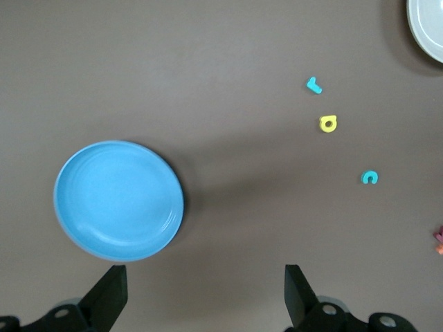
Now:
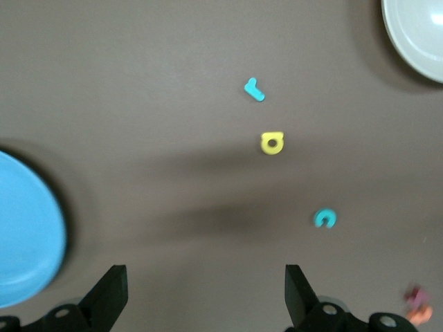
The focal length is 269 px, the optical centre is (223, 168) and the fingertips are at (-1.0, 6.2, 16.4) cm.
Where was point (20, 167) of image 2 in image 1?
[146, 153]
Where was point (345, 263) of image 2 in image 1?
[386, 210]
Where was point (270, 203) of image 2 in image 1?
[328, 168]
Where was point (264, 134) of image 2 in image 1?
[322, 118]
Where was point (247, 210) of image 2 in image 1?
[311, 175]
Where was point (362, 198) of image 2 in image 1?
[397, 160]
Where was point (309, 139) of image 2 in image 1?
[356, 118]
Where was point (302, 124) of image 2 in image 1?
[350, 107]
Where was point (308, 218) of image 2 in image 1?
[357, 177]
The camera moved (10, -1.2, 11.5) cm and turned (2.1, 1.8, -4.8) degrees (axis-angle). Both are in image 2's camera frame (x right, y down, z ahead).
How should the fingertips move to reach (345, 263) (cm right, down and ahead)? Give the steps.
Same point in image 1: (386, 210)
Lens distortion: small
Without the rotation = (386, 210) rotated by (-2.1, -1.8, 4.8) degrees = (371, 232)
Parallax in y = 232 − 263 = -31 px
Pixels from centre = 232 − 168 = 64 px
Depth = (focal length × move down − pixels from centre × move ahead) ÷ parallax = (269 × (-1.2) − 64 × 11.5) ÷ (-31) = (-322.8 − 736) ÷ (-31) = -1058.8 ÷ (-31) = 34.2 cm
Right of the camera ≈ 15.7 cm
Down from the camera ≈ 12.2 cm
Offset = (right, down, depth) − fingertips = (15.7, 12.2, 34.2) − (-1.0, 6.2, 16.4) = (16.7, 6.0, 17.8) cm
Would the fingertips close on that exact spot? no
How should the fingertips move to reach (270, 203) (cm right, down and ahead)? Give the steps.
Same point in image 1: (328, 168)
Lens distortion: small
Without the rotation = (328, 168) rotated by (-2.1, -1.8, 4.8) degrees = (318, 186)
Parallax in x = 318 − 270 = 48 px
Pixels from centre = 318 − 223 = 95 px
Depth = (focal length × move right − pixels from centre × move ahead) ÷ parallax = (269 × 10 − 95 × 11.5) ÷ 48 = (2690 − 1092.5) ÷ 48 = 1597.5 ÷ 48 = 33.3 cm
Right of the camera = (x − centre x) × depth ÷ focal length = (270 − 223) × 33.3 ÷ 269 = 5.8 cm
Down from the camera = (y − centre y) × depth ÷ focal length = (203 − 168) × 33.3 ÷ 269 = 4.3 cm
Offset = (right, down, depth) − fingertips = (5.8, 4.3, 33.3) − (-1.0, 6.2, 16.4) = (6.8, -1.9, 16.9) cm
Would the fingertips close on that exact spot? no
